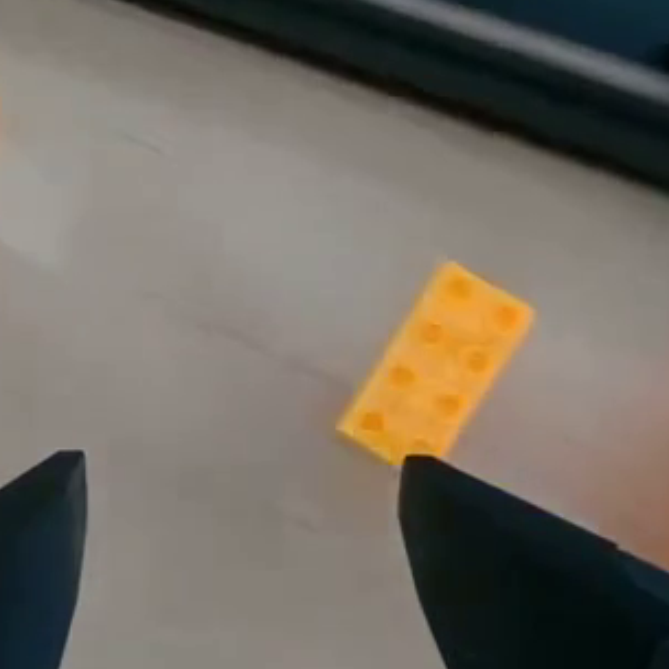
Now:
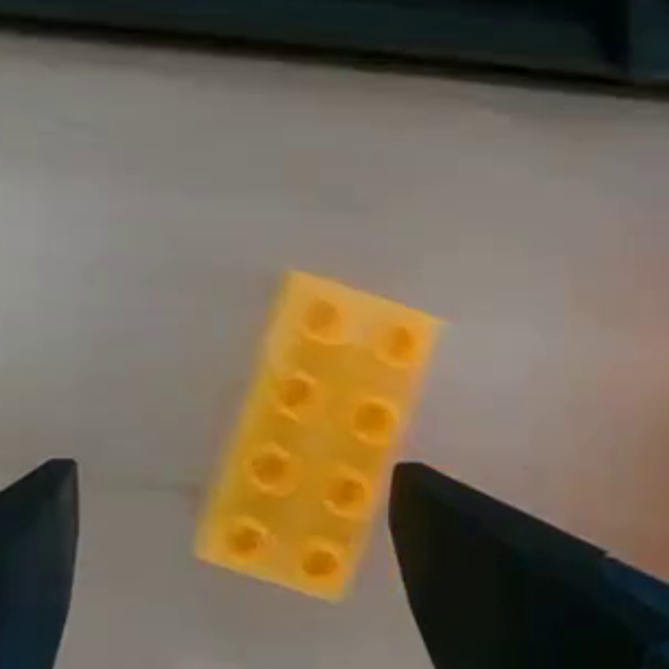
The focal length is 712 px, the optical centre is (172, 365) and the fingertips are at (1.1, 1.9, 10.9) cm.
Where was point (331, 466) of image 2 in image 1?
[443, 386]
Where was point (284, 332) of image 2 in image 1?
[433, 293]
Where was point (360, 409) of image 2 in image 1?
[471, 353]
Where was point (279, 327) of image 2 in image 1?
[431, 289]
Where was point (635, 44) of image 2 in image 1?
out of view
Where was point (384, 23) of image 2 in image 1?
[552, 119]
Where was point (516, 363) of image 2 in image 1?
[581, 369]
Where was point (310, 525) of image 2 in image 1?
[419, 421]
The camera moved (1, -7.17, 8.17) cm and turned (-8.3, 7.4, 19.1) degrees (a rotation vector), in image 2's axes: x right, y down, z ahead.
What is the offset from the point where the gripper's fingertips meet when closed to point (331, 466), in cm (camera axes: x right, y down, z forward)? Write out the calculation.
Match in image 1: (443, 386)
Lens distortion: small
With the camera's turn undone = (443, 386) rotated by (8.3, -7.4, -19.1) degrees = (322, 212)
Disparity in y = 212 − 466 = -254 px
Pixels from centre = 212 − 365 = -153 px
Depth = (focal length × move down − pixels from centre × move ahead) / disparity = (712 × (-7.17) − (-153) × 8.17) / (-254) = (-5105.04 − (-1250.01)) / (-254) = -3855.03 / (-254) = 15.2 cm
Right of the camera = (x − centre x) × depth / focal length = (331 − 172) × 15.2 / 712 = 3.4 cm
Down from the camera = (y − centre y) × depth / focal length = (466 − 365) × 15.2 / 712 = 2.2 cm
From the fingertips = (right, down, depth) − fingertips = (3.4, 2.2, 15.2) − (1.1, 1.9, 10.9) = (2.3, 0.3, 4.3) cm
Between the fingers? no
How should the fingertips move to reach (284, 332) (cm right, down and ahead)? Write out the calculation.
Match in image 1: (433, 293)
Lens distortion: small
With the camera's turn undone = (433, 293) rotated by (8.3, -7.4, -19.1) degrees = (287, 126)
Disparity in y = 126 − 332 = -206 px
Pixels from centre = 126 − 365 = -239 px
Depth = (focal length × move down − pixels from centre × move ahead) / disparity = (712 × (-7.17) − (-239) × 8.17) / (-206) = (-5105.04 − (-1952.63)) / (-206) = -3152.41 / (-206) = 15.3 cm
Right of the camera = (x − centre x) × depth / focal length = (284 − 172) × 15.3 / 712 = 2.4 cm
Down from the camera = (y − centre y) × depth / focal length = (332 − 365) × 15.3 / 712 = -0.7 cm
From the fingertips = (right, down, depth) − fingertips = (2.4, -0.7, 15.3) − (1.1, 1.9, 10.9) = (1.3, -2.6, 4.4) cm
Between the fingers? no
